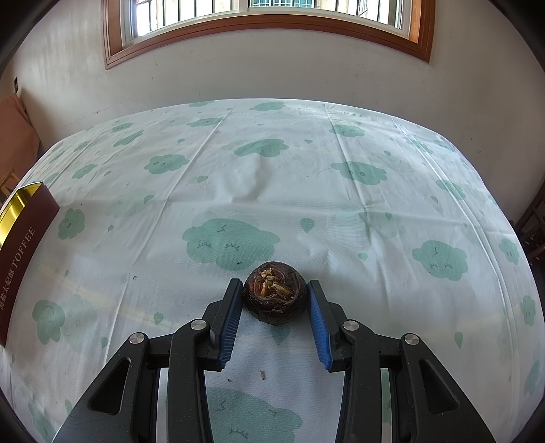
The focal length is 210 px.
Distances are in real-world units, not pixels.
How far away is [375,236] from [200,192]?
0.528 feet

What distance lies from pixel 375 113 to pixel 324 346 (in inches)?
18.61

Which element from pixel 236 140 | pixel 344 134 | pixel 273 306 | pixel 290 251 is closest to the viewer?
pixel 273 306

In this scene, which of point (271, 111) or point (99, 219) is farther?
point (271, 111)

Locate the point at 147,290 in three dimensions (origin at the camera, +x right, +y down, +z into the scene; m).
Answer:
(-0.087, 0.042, 0.123)

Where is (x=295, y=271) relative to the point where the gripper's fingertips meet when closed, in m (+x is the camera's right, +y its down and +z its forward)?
(0.011, -0.014, -0.013)

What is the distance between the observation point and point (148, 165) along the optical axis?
0.739 feet

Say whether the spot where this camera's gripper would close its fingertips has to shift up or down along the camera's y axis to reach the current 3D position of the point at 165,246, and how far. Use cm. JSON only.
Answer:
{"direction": "up", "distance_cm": 2.4}

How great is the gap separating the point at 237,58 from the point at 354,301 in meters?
0.91

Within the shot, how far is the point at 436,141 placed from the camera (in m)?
0.33

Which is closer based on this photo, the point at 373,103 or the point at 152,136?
the point at 152,136

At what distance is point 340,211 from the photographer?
6.85 inches

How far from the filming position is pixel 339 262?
141 millimetres

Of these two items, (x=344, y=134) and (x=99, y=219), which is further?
(x=344, y=134)

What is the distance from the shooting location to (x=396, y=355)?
0.06 meters

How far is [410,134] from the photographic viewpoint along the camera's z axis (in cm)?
32.2

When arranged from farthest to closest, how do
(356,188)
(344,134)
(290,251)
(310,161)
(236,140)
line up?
(344,134) → (236,140) → (310,161) → (356,188) → (290,251)

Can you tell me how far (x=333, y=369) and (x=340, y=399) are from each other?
46mm

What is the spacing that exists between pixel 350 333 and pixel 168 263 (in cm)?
12.7

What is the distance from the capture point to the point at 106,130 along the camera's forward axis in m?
0.36

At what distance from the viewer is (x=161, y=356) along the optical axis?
63 millimetres

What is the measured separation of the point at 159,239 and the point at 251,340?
0.348ft

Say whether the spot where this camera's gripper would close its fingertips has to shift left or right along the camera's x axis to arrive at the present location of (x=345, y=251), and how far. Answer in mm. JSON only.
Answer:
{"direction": "right", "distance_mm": 52}

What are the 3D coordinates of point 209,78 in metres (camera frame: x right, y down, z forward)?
(-0.269, -0.650, 0.695)

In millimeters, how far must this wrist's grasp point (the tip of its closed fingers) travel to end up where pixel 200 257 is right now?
57

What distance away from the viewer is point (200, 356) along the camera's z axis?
6.3cm

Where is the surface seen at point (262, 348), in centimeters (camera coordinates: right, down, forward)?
(-0.6, 6.6, 10.5)
